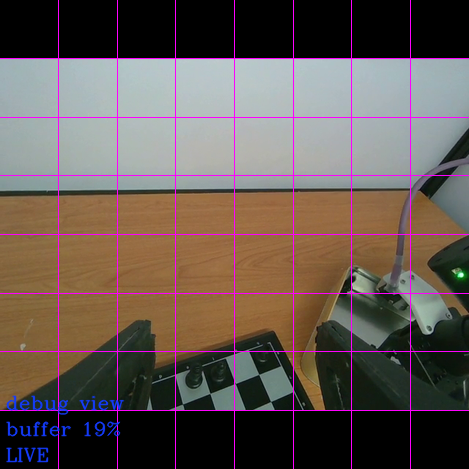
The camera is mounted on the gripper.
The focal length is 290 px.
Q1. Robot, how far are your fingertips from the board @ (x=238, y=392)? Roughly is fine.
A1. around 27 cm

